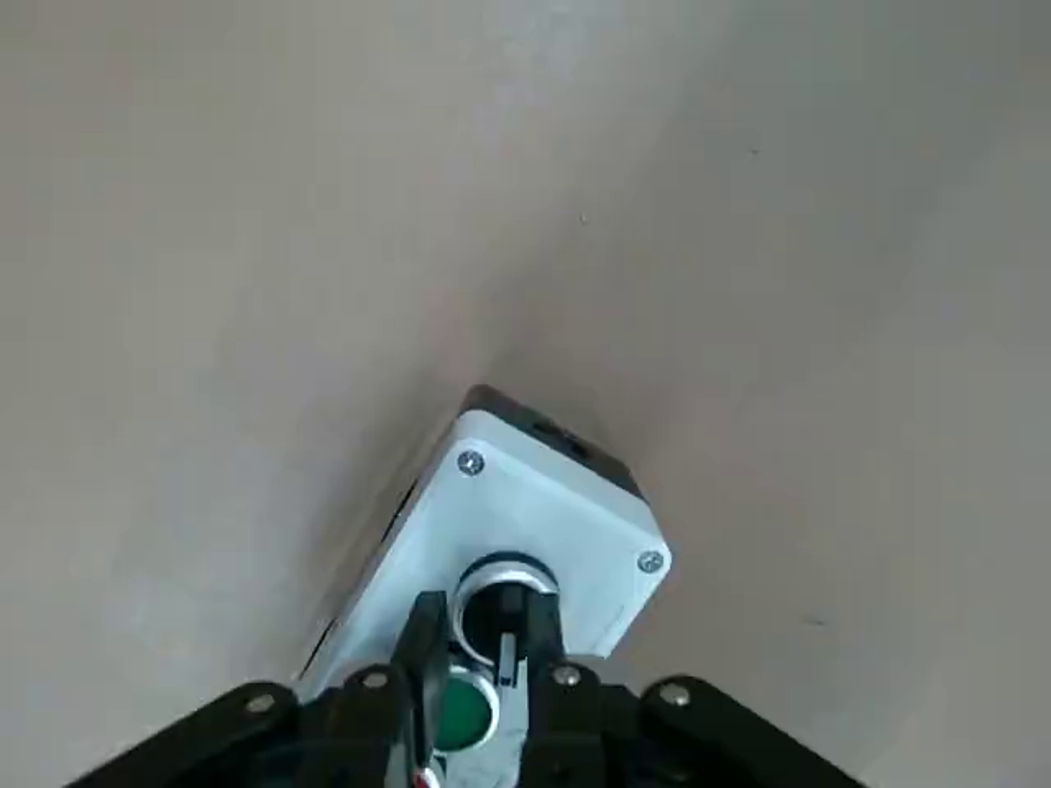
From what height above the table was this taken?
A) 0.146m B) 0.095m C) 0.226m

C) 0.226m

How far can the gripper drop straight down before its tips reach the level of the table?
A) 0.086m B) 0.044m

A) 0.086m

